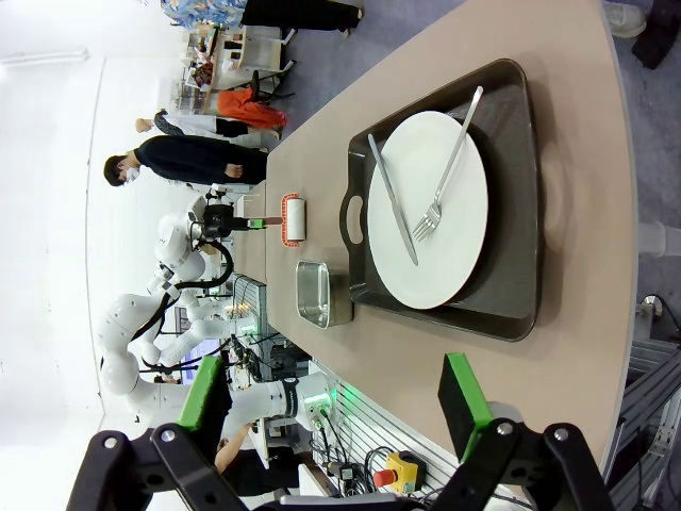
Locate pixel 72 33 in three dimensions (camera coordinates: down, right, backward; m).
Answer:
(-2.648, -3.109, -3.103)

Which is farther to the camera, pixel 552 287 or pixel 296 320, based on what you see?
pixel 296 320

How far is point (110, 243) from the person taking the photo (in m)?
3.935

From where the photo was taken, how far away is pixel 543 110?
33.5 cm

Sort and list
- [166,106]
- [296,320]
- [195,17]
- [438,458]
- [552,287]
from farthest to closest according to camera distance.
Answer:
[166,106] > [195,17] > [296,320] > [438,458] > [552,287]

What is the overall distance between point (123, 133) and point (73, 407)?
3355mm

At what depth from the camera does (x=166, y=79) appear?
412.5cm

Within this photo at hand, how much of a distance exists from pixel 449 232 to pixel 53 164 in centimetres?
478.3

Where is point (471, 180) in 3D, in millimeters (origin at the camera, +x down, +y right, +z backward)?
(-92, 146, -409)

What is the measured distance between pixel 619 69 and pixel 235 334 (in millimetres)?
2273

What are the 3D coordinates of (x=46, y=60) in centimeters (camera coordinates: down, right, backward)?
(-248.6, -363.0, -324.9)

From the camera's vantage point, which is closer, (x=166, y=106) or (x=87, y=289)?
(x=87, y=289)

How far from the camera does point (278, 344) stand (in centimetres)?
235.3

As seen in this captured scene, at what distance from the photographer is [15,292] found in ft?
10.896

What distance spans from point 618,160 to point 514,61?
14.6cm

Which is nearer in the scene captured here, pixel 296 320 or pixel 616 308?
pixel 616 308

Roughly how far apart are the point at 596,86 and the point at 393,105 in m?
0.360

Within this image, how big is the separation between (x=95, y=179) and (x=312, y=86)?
272.5cm

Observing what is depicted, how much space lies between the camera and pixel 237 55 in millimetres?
3762

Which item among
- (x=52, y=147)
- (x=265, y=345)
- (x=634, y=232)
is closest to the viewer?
(x=634, y=232)

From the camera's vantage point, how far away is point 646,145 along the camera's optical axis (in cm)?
95.8

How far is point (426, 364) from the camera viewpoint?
526mm

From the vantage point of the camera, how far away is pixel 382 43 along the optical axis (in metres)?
2.216
